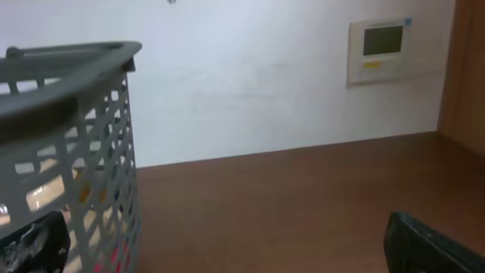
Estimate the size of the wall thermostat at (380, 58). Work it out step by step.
Real size ≈ 12.3 cm
Endpoints: (380, 20), (380, 80)
Size in pixels = 80 - 20 = 60 px
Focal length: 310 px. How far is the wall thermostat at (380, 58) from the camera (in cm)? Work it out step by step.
Depth = focal length * real size / size in pixels = 310 * 12.3 / 60 = 63.5 cm
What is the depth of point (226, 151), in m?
0.665
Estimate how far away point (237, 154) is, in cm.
67.1
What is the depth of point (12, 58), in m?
0.379
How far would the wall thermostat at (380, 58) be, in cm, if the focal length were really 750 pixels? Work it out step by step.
Depth = focal length * real size / size in pixels = 750 * 12.3 / 60 = 153.8 cm
